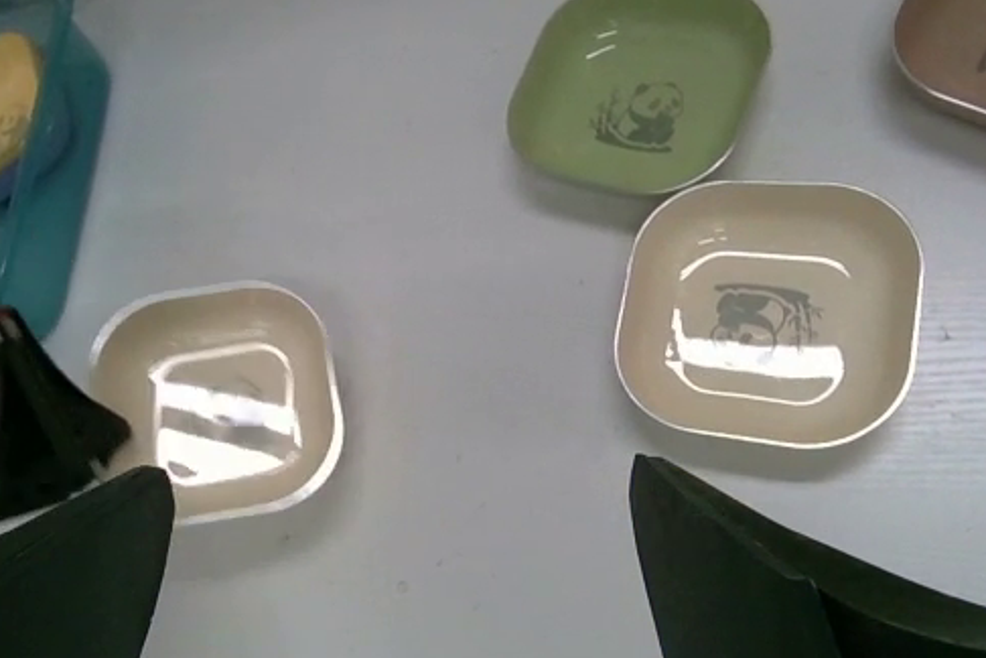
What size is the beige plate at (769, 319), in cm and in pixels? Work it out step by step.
Physical span ~ 14.9 cm
Edges: (623, 298), (916, 325)
Span in the image = sqrt((916 - 623)**2 + (325 - 298)**2) = 294 px
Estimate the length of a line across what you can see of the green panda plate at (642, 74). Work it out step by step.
Physical span ~ 13.9 cm
Edges: (537, 39), (741, 121)
Span in the image = sqrt((741 - 537)**2 + (121 - 39)**2) = 220 px
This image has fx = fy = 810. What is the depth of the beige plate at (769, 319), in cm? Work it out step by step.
Depth = focal length * physical span / span in the image = 810 * 14.9 / 294 = 41.1 cm
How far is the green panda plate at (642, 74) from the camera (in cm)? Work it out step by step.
Depth = focal length * physical span / span in the image = 810 * 13.9 / 220 = 51.2 cm
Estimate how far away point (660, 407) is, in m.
0.444
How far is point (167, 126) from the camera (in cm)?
67.1
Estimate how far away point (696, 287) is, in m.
0.458
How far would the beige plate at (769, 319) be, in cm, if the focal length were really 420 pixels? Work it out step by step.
Depth = focal length * physical span / span in the image = 420 * 14.9 / 294 = 21.3 cm
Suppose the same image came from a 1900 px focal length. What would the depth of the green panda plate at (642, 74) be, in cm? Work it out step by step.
Depth = focal length * physical span / span in the image = 1900 * 13.9 / 220 = 120.0 cm
